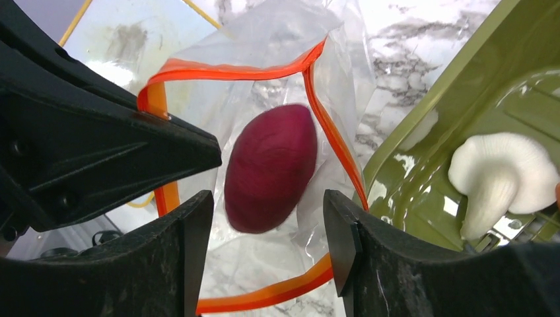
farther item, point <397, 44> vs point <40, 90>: point <397, 44>
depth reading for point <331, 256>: 13.3 cm
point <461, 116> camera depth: 24.8 cm
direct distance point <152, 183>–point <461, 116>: 25.1 cm
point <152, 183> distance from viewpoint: 14.0 cm
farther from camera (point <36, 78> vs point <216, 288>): point <216, 288>
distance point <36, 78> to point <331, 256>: 13.9 cm
